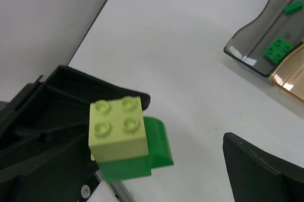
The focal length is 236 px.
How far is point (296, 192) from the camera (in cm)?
6.7
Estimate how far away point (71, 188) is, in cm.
12.2
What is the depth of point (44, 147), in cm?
16.3
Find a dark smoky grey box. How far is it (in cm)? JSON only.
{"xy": [263, 18], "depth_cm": 35.5}
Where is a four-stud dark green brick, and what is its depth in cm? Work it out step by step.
Location: (278, 50)
Opposite edges: (268, 59), (286, 41)
Apparent span = sqrt((286 - 268)^2 + (59 - 41)^2) = 25 px
True span ≈ 3.5 cm
Distance from the camera = focal length * true span / apparent span = 236 * 3.5 / 25 = 33.0 cm
